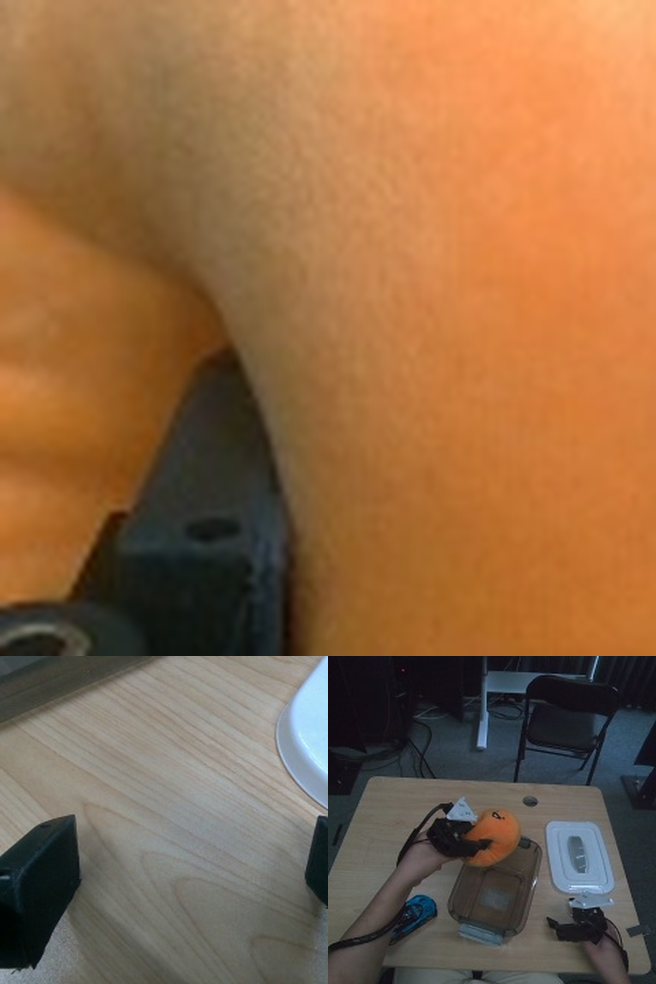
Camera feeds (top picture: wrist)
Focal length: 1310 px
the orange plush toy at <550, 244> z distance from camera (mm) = 78
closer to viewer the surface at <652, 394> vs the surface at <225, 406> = surface at <652, 394>
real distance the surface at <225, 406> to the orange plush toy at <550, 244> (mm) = 32
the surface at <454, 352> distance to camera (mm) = 79
